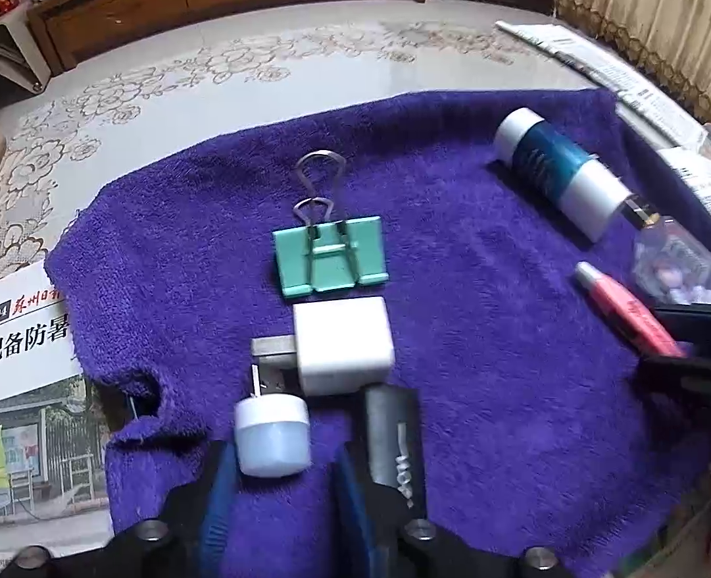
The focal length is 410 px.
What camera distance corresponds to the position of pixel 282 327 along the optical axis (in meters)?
0.151

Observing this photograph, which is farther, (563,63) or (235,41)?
(563,63)

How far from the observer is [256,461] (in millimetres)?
106

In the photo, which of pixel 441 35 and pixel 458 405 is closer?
pixel 458 405

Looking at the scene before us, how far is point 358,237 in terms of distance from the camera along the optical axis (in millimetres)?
157

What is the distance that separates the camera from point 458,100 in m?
0.203

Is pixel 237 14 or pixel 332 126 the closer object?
pixel 332 126

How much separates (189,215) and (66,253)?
0.184 ft

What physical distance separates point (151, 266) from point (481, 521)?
6.09 inches

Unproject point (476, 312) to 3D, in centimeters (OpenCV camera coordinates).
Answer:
(5.0, 0.8, 16.1)

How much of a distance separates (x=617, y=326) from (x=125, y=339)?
20.2 cm

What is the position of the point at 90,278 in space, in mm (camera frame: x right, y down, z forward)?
(-98, -7, 128)

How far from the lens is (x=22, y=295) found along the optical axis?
0.158m

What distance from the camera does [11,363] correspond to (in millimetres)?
137

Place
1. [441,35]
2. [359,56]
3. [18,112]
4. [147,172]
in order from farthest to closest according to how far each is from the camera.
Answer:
[18,112], [441,35], [359,56], [147,172]

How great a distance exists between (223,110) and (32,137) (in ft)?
0.594

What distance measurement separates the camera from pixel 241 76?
0.921 ft

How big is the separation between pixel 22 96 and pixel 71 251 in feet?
6.348

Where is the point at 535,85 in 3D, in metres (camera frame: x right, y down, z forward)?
(0.171, -0.190, 0.313)

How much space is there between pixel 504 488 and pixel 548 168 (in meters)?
0.153

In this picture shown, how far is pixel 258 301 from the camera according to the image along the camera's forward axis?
6.16 inches

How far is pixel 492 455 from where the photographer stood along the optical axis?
0.425 feet

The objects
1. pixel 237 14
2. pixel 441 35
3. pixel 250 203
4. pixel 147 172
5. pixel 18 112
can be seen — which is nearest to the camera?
pixel 147 172
